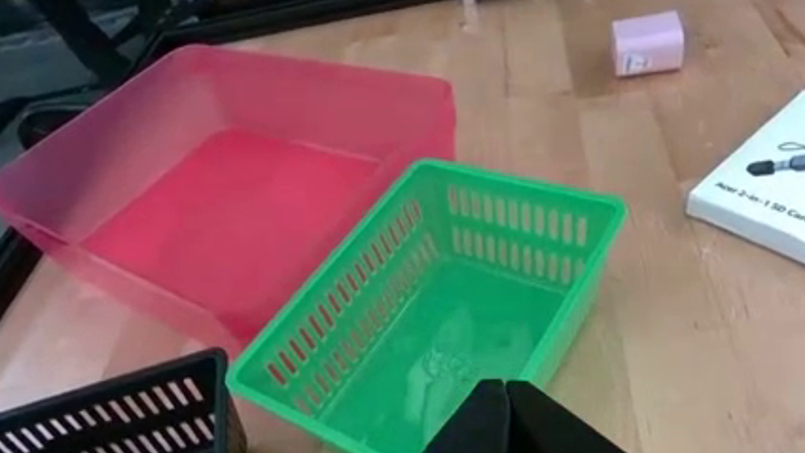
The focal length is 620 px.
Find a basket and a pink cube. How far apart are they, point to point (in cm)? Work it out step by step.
Basket: pixel (440, 306), depth: about 32.3 cm
Pink cube: pixel (646, 38), depth: about 41.0 cm
Gap in the image plane: about 22.8 cm
Depth gap = 41.0 - 32.3 = 8.7 cm
Total distance = sqrt(gap in the image plane^2 + depth gap^2) = sqrt(22.8^2 + 8.7^2) = 24.4 cm
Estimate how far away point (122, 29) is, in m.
2.492
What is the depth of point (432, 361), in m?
0.300
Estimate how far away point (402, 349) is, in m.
0.309
